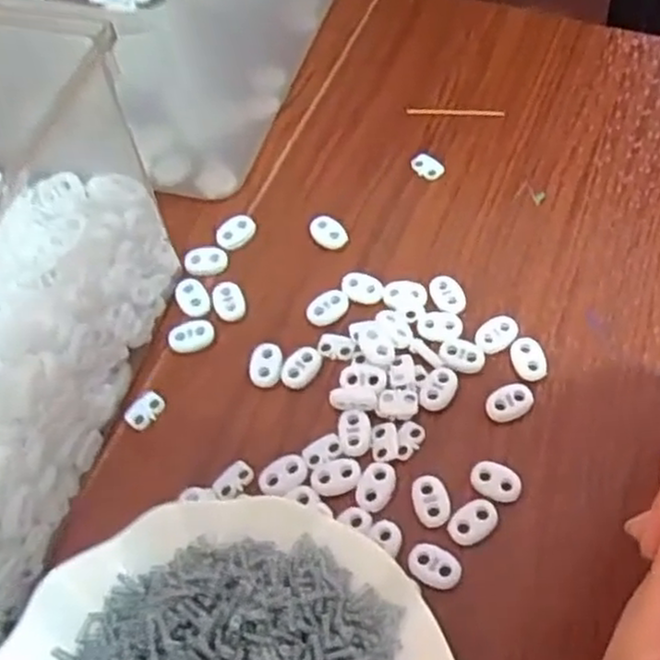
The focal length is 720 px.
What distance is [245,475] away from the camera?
1.122 ft

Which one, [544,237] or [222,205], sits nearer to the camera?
[544,237]

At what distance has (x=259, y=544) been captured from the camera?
308 millimetres

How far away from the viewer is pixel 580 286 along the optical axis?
1.200 feet

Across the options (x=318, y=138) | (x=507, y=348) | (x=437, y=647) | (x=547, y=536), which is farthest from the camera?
(x=318, y=138)

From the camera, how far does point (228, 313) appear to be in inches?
15.15

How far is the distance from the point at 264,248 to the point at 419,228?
3.37 inches

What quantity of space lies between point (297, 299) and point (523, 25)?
9.52 inches

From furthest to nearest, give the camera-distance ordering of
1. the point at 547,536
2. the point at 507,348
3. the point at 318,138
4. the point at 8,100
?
1. the point at 318,138
2. the point at 8,100
3. the point at 507,348
4. the point at 547,536

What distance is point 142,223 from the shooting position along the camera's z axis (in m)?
0.35

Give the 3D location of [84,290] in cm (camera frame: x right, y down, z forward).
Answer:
(-10.2, -1.7, 31.8)

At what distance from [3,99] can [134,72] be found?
0.249ft

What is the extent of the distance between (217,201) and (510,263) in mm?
171

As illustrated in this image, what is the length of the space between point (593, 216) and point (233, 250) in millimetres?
199

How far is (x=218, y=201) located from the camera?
0.42m

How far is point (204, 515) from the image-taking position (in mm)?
316

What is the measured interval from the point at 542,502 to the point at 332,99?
278mm

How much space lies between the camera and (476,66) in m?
0.45

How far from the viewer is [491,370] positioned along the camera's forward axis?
0.35m

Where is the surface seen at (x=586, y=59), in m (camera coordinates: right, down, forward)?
(0.165, -0.174, 0.446)

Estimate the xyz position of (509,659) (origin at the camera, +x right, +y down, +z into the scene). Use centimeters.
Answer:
(7.2, 13.2, 28.7)

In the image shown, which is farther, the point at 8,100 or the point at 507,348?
the point at 8,100

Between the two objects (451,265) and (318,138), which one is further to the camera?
(318,138)
